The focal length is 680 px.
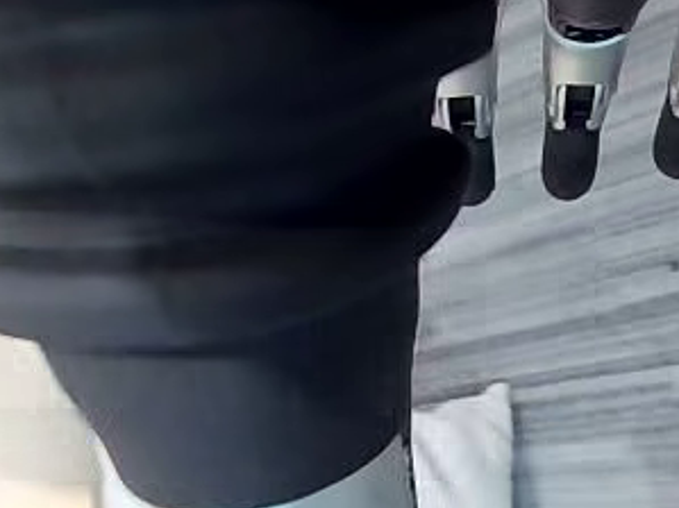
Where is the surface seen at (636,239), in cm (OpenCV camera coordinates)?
(27.8, -1.6, 61.2)

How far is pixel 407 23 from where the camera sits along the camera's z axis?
6.1 centimetres

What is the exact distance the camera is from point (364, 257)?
2.63 inches

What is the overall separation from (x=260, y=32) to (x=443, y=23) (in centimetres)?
1.7

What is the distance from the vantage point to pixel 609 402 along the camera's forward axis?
1.930ft

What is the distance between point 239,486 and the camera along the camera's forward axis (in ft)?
0.240

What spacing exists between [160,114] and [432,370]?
27.93 inches

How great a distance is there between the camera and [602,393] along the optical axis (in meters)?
0.596

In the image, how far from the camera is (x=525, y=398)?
0.652 m

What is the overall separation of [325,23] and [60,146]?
23 millimetres

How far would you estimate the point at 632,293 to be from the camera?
601mm

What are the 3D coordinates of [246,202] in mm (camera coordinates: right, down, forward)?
(-8, -4, 62)

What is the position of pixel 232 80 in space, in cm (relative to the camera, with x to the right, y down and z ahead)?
(-0.8, -1.3, 5.7)

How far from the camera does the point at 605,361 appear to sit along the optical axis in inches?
23.73

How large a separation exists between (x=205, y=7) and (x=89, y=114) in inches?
0.49

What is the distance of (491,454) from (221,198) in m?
0.634

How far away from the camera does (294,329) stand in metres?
0.066
